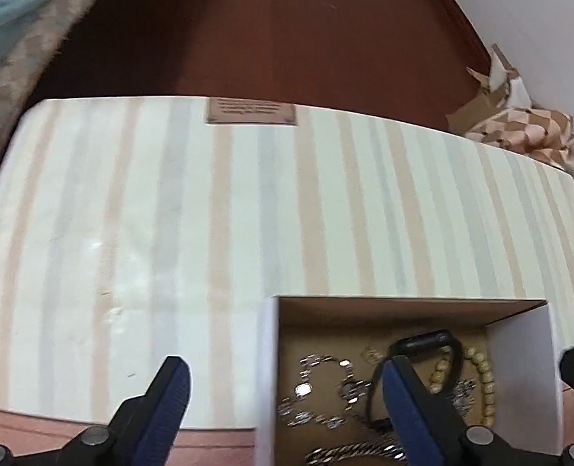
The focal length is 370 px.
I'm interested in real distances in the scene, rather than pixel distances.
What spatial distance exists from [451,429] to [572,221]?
1.217 ft

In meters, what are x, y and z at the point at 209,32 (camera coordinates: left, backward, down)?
(0.236, -1.014, -0.622)

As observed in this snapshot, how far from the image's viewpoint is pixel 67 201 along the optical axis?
252 mm

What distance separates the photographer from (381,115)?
37.66 inches

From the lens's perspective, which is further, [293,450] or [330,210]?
[330,210]

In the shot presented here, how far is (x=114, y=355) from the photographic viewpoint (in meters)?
0.21

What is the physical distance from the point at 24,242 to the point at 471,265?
353 mm

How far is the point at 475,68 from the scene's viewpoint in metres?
1.15

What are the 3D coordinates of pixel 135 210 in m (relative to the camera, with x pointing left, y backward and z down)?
(0.111, -0.256, -0.018)

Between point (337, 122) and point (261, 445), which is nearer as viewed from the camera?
point (261, 445)

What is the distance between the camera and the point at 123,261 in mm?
239

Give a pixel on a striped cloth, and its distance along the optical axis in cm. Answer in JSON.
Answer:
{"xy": [221, 217], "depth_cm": 26.3}

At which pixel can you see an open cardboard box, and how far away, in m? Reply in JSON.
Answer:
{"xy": [264, 417], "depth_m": 0.148}

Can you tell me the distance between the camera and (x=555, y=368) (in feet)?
0.57

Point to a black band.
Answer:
(421, 341)

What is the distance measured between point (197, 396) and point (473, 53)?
1435 millimetres

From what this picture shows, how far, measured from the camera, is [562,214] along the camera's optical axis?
1.045 ft

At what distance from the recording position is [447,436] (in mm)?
71

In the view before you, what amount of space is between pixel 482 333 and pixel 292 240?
0.16 metres
